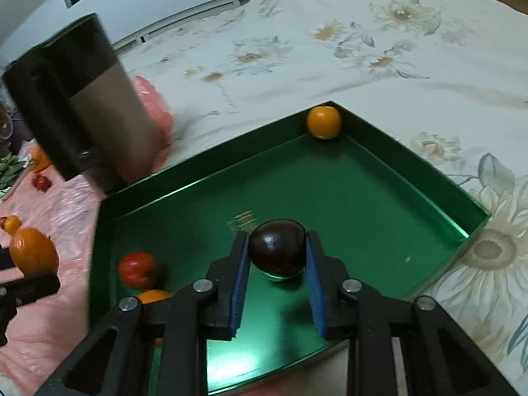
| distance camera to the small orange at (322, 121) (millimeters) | 261 |
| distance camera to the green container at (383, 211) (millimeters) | 194 |
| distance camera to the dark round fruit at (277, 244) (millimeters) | 107 |
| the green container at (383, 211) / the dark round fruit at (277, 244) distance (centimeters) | 12.5 |
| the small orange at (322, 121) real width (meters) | 0.038 |
